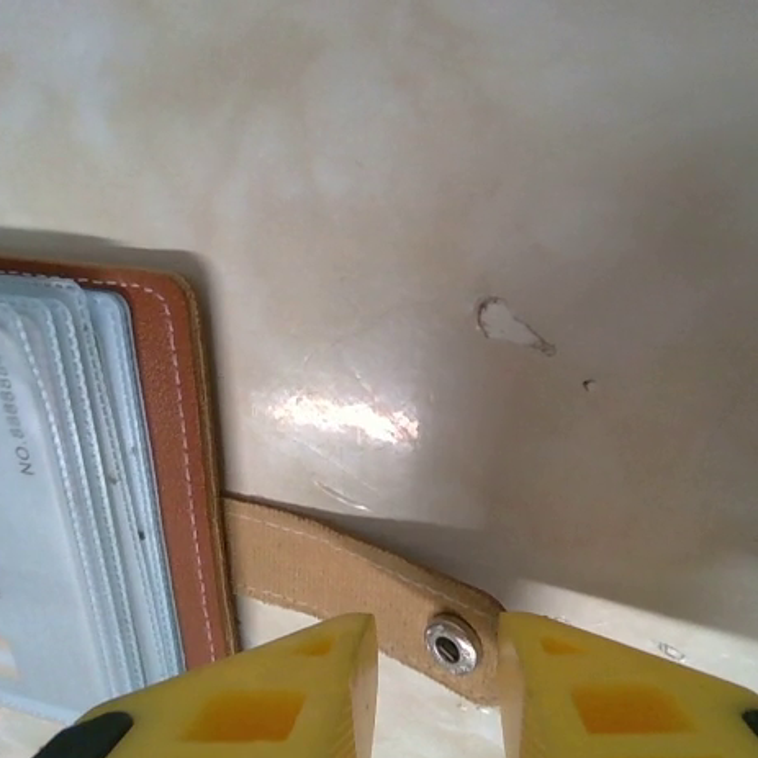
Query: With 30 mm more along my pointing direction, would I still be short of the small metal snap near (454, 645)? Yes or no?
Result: No
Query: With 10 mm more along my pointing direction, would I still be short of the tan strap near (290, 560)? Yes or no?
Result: Yes
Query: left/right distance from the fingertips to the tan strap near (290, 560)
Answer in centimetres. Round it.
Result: left 3
